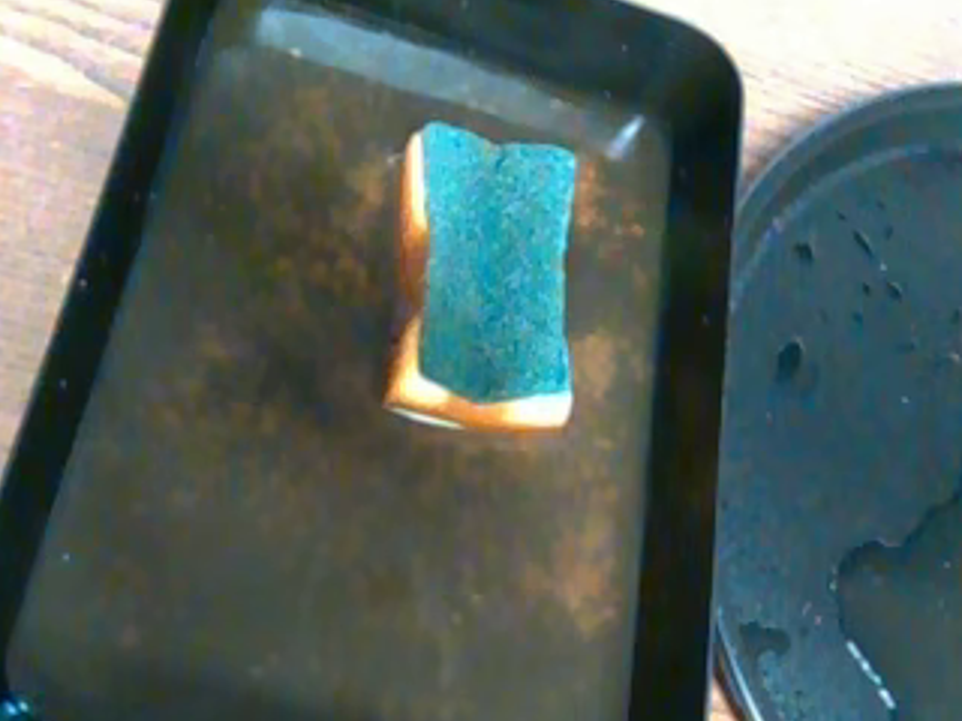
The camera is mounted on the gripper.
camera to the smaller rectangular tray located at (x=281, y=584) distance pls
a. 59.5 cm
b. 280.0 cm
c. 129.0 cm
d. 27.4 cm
d. 27.4 cm
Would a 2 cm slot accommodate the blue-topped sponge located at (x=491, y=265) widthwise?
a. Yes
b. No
b. No
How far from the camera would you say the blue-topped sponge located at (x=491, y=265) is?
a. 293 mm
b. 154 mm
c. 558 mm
a. 293 mm
